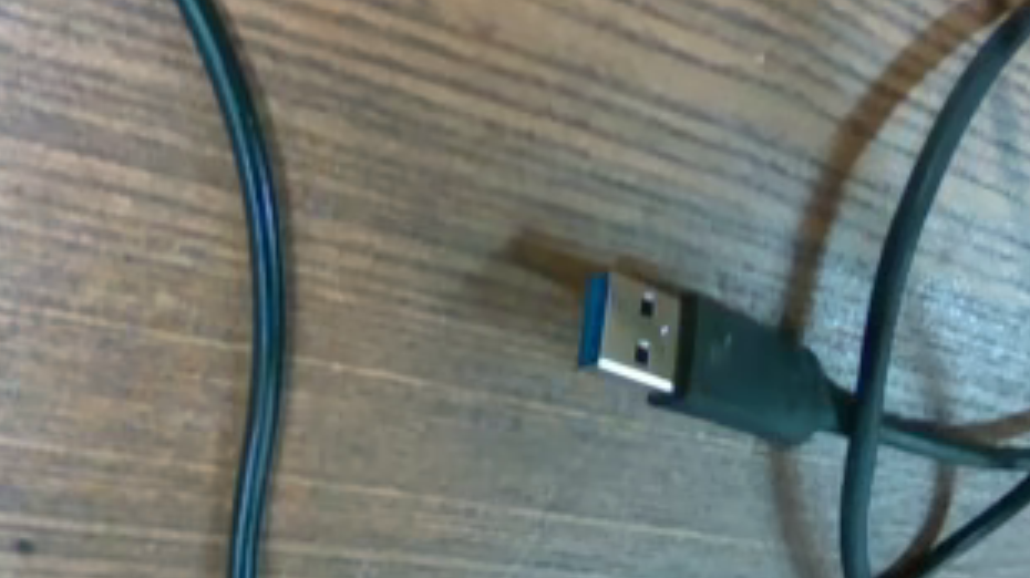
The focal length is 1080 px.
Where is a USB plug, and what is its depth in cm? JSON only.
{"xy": [729, 373], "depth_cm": 14.0}
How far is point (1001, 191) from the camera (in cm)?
15.7
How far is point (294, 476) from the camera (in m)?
0.129
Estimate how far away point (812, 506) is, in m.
0.164
